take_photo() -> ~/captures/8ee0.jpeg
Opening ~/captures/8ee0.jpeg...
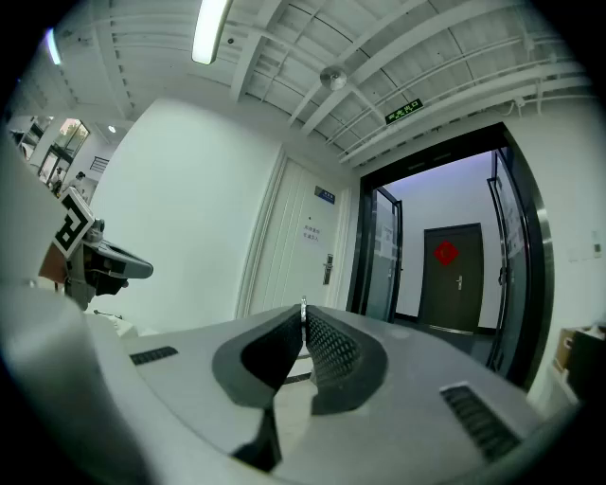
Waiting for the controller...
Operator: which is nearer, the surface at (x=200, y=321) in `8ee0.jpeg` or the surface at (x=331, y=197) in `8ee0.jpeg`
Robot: The surface at (x=200, y=321) in `8ee0.jpeg`, it seems.
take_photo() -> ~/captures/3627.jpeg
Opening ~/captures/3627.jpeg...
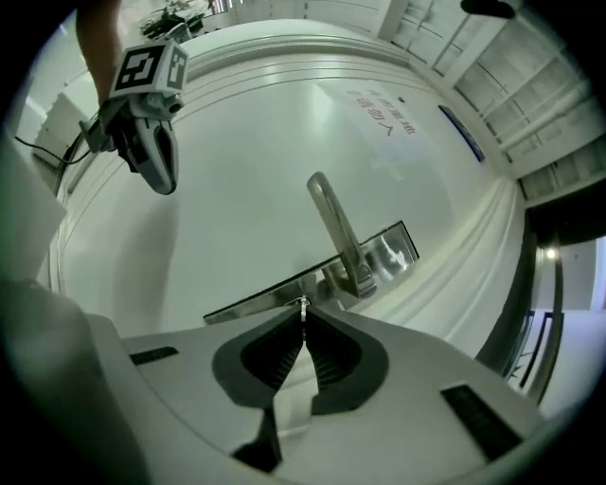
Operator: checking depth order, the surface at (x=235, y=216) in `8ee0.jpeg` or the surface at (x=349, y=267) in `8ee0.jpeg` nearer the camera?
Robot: The surface at (x=235, y=216) in `8ee0.jpeg`, by the look of it.
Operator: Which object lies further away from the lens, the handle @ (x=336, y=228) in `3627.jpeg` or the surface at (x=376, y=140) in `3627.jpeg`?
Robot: The surface at (x=376, y=140) in `3627.jpeg` is deeper.
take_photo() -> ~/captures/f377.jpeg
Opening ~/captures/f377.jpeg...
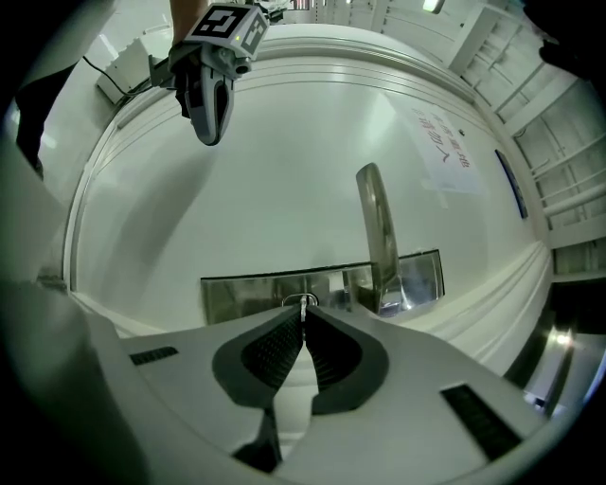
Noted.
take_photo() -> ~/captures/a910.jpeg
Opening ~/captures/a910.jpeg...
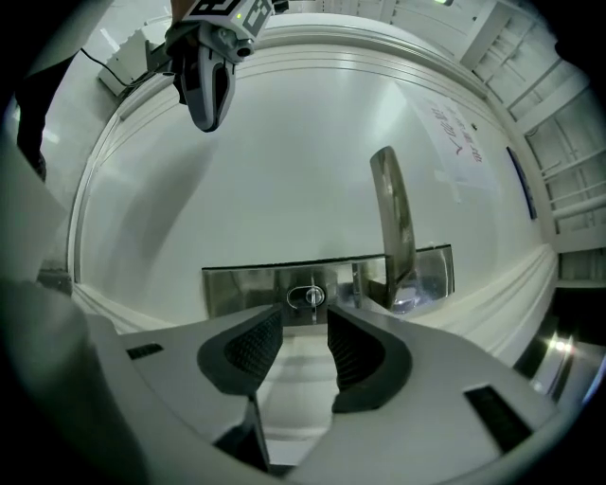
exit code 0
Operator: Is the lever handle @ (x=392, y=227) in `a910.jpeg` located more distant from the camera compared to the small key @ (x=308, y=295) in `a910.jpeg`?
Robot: No
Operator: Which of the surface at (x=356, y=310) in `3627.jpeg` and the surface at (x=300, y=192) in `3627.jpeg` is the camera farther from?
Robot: Looks like the surface at (x=300, y=192) in `3627.jpeg`.
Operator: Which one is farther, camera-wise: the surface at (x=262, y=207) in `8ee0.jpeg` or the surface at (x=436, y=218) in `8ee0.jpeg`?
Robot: The surface at (x=436, y=218) in `8ee0.jpeg` is the farther one.
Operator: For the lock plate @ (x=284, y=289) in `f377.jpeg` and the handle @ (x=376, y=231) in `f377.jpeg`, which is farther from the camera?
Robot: The lock plate, I'd say.
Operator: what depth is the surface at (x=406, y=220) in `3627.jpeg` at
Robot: The depth is 0.7 feet.
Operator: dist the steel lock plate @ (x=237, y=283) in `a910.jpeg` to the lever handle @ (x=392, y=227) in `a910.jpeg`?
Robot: Best guess: 0.5 feet.
